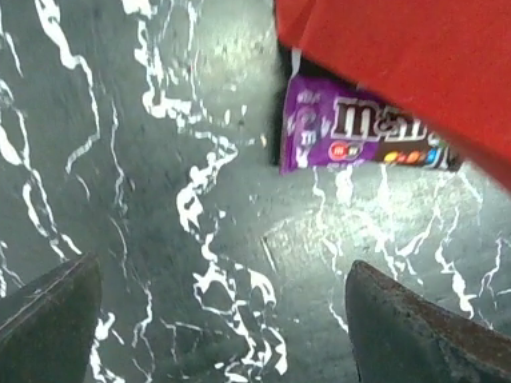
Where is the purple candy wrapper at x=335, y=122 left-right relative to the gripper fingers, and how far, in centimetres? Round it.
7 right

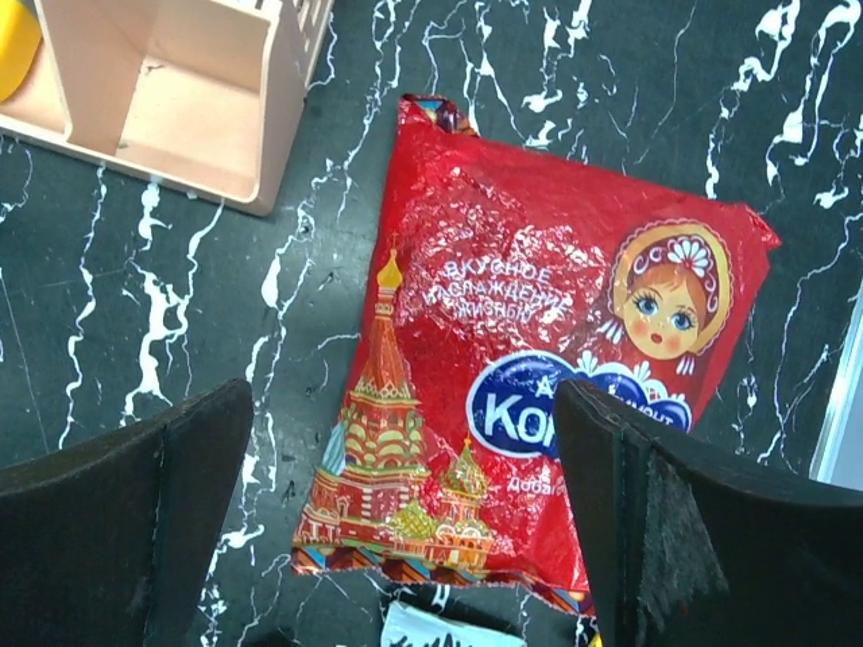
Where is the red chip bag at x=531, y=270 left-right relative to the gripper fingers, and how far, in centimetres? Round it.
6 right

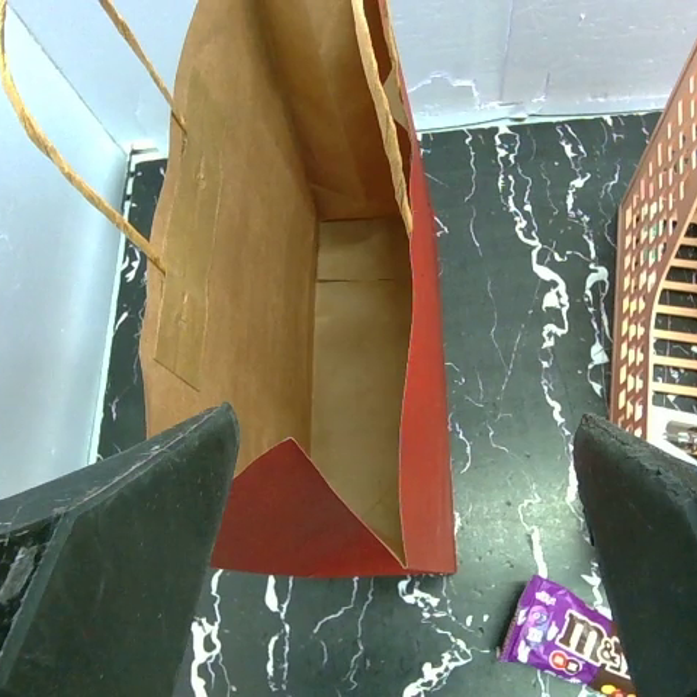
Where is the purple candy wrapper at x=556, y=635 left-right relative to the gripper fingers, and how far, in centimetres? Round it.
10 right

